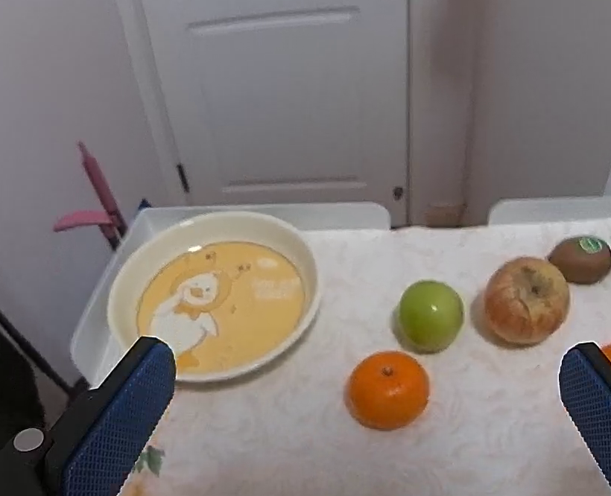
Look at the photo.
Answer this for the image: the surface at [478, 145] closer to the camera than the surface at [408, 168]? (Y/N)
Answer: Y
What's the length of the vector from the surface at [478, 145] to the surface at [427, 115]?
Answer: Somewhere around 0.184 m.
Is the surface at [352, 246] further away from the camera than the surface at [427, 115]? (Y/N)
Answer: N
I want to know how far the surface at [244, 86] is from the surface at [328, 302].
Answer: It comes to 1.027 m.
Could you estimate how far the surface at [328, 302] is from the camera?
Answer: The surface at [328, 302] sits about 0.412 m away.
